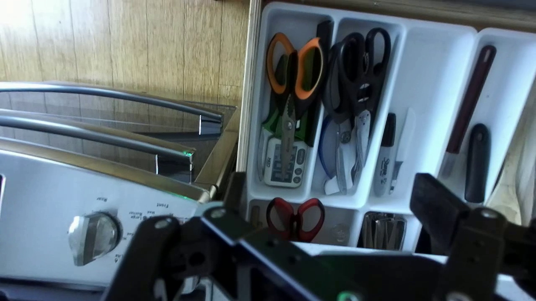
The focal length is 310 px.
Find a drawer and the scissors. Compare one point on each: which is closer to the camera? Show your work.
Drawer: pixel (440, 36), depth: about 42.8 cm
Scissors: pixel (293, 232), depth: about 50.7 cm
Comparison: 42.8 < 50.7
Answer: drawer
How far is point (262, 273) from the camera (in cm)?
8.7
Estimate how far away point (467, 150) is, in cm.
50.0
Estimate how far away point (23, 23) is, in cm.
112.2
